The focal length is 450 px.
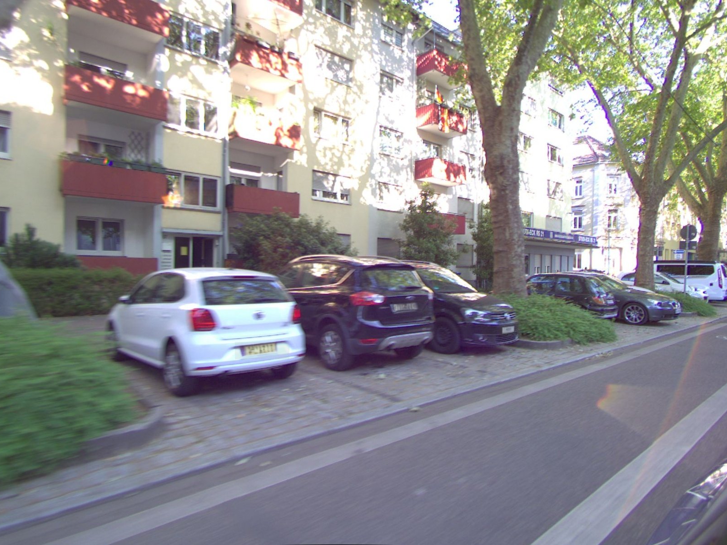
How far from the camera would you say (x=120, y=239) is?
52.7 ft

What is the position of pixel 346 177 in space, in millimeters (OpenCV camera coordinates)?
(-818, -4447, 21879)

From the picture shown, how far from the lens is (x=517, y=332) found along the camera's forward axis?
8590 mm

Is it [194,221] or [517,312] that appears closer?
[517,312]

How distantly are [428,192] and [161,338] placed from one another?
17932mm

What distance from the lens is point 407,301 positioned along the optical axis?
663 cm

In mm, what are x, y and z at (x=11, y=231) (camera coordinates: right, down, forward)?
(-10324, -1150, 12673)

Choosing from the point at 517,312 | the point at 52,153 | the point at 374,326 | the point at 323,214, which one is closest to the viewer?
the point at 374,326

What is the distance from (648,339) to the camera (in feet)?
35.8

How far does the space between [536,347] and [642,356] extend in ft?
5.73

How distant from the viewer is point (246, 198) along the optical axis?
1718 cm

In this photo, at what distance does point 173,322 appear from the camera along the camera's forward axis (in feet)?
16.8

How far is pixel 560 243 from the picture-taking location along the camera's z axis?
118 feet

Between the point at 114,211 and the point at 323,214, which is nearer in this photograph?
the point at 114,211

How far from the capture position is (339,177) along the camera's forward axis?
847 inches

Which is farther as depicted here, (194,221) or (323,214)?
(323,214)

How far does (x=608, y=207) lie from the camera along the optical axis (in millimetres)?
49174

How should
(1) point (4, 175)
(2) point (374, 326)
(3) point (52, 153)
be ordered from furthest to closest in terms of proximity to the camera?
(3) point (52, 153) > (1) point (4, 175) > (2) point (374, 326)

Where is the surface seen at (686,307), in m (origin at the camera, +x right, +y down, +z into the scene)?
(9.41, 0.98, 13.74)

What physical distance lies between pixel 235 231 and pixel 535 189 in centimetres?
2620

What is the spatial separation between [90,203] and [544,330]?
48.4 ft

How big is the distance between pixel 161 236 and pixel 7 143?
5.12 m

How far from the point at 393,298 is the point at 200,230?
12.2 metres
